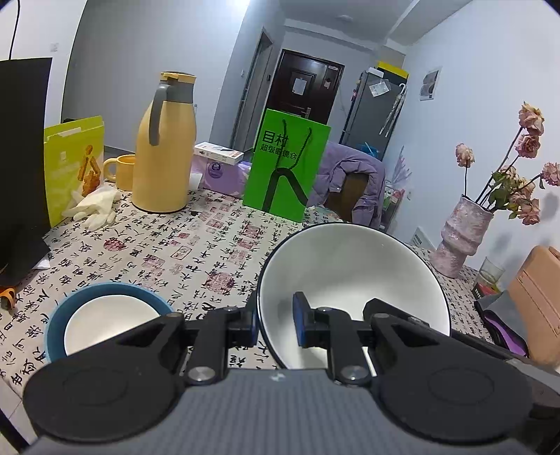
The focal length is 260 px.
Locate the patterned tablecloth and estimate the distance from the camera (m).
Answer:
[182, 252], 0.470 m

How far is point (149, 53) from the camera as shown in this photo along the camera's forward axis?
7.816 ft

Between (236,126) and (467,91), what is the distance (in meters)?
3.14

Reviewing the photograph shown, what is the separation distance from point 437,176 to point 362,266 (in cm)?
182.4

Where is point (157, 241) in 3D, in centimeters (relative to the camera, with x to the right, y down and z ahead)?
(-24.0, 1.6, 47.8)

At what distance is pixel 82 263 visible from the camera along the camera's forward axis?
0.35 meters

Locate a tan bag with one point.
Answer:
[536,301]

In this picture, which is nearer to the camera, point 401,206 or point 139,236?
point 139,236

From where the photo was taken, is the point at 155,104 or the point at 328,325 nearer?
the point at 328,325

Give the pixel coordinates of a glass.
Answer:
[492, 273]

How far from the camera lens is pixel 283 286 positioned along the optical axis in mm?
151

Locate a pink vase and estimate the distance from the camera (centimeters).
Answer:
(462, 238), 64.2 centimeters

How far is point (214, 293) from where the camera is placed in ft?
1.33

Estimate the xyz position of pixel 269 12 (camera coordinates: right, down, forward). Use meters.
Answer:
(-0.131, -3.156, 2.744)

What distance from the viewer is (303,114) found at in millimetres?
4649

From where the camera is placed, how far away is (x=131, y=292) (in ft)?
0.87

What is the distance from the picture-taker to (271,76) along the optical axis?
14.067 ft

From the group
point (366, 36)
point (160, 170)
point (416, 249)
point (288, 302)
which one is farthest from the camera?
point (366, 36)

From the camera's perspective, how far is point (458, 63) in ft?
4.50

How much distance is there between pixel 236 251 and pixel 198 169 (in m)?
0.34

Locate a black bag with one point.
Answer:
(21, 168)

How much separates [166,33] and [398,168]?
3116mm

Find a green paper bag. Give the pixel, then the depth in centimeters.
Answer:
(287,168), 68.3 centimeters
